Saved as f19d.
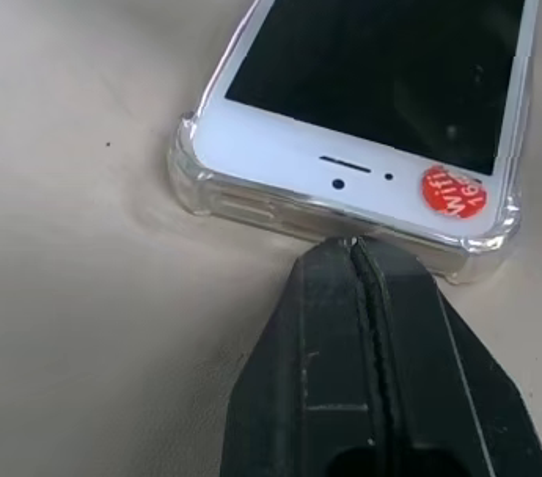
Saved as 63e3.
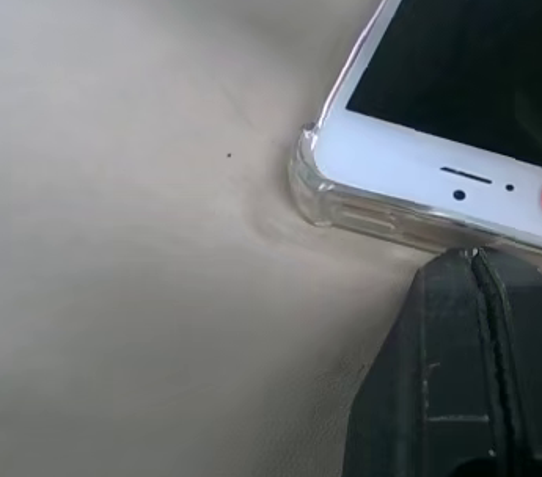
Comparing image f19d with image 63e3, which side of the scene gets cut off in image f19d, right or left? left
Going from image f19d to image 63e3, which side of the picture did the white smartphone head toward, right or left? right
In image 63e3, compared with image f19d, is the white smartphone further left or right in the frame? right
